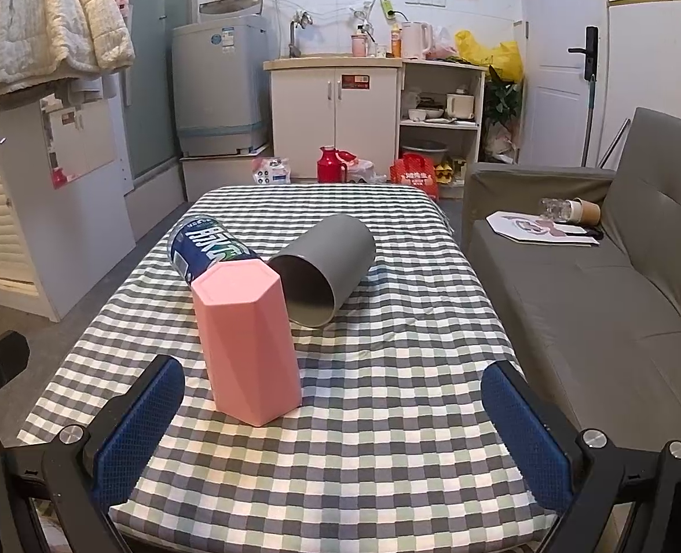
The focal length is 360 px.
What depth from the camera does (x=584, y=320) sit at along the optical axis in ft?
1.978

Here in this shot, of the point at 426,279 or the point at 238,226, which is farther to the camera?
the point at 238,226

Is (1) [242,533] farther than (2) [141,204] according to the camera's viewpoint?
No

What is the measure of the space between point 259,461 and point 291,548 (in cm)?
6.2

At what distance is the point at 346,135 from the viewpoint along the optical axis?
185.8 cm

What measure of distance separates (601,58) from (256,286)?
1.617 meters

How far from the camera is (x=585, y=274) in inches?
29.36

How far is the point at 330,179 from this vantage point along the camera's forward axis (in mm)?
1653

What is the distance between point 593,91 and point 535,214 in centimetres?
55.0

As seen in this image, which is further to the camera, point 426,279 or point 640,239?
point 640,239

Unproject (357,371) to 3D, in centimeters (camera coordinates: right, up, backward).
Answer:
(1.3, -7.1, -26.2)

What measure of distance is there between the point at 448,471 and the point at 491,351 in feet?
0.379

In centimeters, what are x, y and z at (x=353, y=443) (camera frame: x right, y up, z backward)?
(0.9, -10.6, -20.9)

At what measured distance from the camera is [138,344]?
278mm

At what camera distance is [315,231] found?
32.0cm

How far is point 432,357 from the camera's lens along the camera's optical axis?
27.1 cm

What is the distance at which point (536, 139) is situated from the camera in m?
1.701

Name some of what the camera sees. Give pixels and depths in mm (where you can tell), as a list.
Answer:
- grey cup (326, 267): 277 mm
- grey sofa (654, 302)
- checkered table (364, 435): 215 mm
- pink hexagonal cup (246, 343): 191 mm
